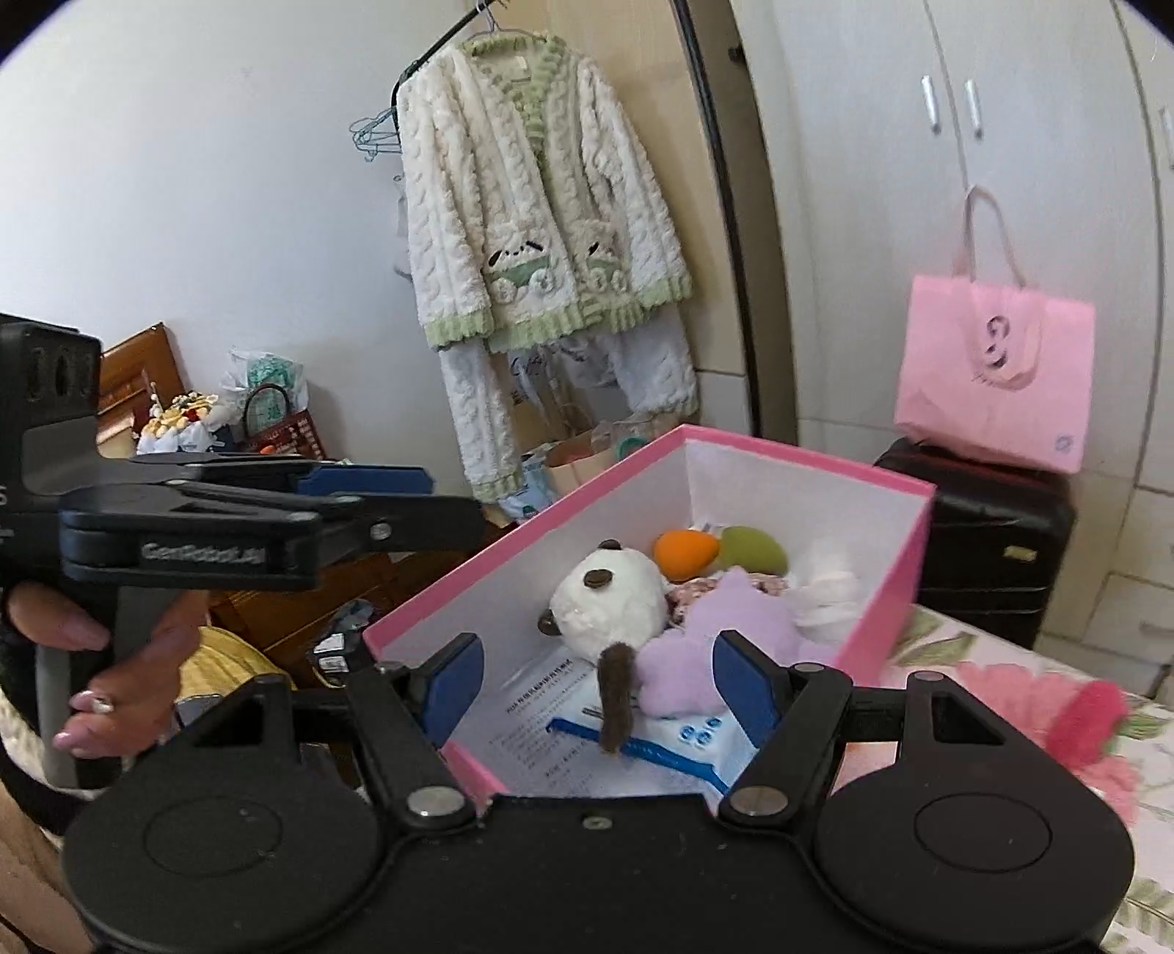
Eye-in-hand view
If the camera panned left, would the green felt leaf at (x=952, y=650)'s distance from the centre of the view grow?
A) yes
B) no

A

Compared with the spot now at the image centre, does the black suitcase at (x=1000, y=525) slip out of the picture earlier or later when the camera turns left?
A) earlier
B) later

A

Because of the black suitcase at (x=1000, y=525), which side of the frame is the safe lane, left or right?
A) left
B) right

A

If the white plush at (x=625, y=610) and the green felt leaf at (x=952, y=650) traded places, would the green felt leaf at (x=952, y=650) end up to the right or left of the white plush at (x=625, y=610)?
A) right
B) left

B

